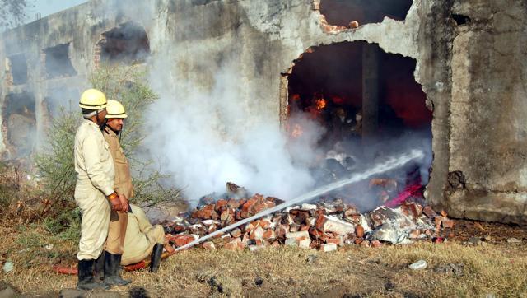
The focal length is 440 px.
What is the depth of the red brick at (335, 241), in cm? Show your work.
Edges: (326, 240), (343, 243)
Physical size ≈ 23.1 cm
Apparent size = sqrt((343 - 326)^2 + (243 - 240)^2) = 17 px
Distance = focal length * physical size / apparent size = 440 * 23.1 / 17 = 597.9 cm
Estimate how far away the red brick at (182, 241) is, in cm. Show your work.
Edges: (170, 242), (195, 237)
Physical size ≈ 35.2 cm
Apparent size = sqrt((195 - 170)^2 + (242 - 237)^2) = 25 px
Distance = focal length * physical size / apparent size = 440 * 35.2 / 25 = 619.5 cm
